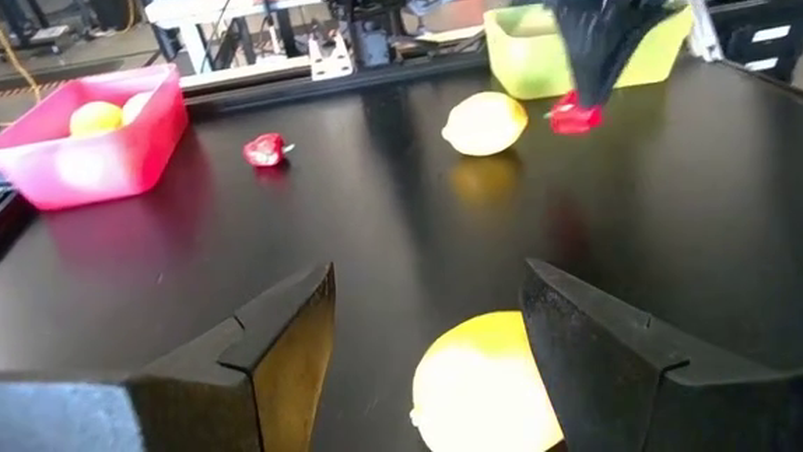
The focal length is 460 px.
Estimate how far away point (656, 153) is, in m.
0.368
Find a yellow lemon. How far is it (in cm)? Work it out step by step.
Position in the image: (484, 125)
Endpoints: (458, 151), (510, 98)
Apparent size = √((510 - 458)² + (151 - 98)²) = 74 px
Physical size ≈ 6.1 cm
Depth = focal length × physical size / apparent size = 460 × 6.1 / 74 = 37.9 cm
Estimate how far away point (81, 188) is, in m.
0.399
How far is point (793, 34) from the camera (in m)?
0.614
